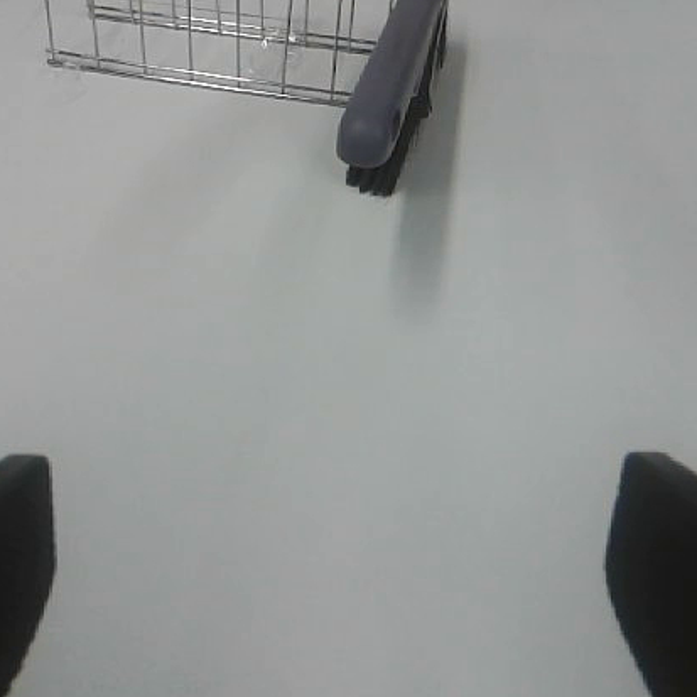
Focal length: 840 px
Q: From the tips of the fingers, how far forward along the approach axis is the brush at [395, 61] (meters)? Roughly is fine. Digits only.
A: 0.37
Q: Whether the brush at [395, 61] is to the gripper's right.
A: Yes
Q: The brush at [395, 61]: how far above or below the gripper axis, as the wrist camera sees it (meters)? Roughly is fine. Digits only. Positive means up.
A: +0.03
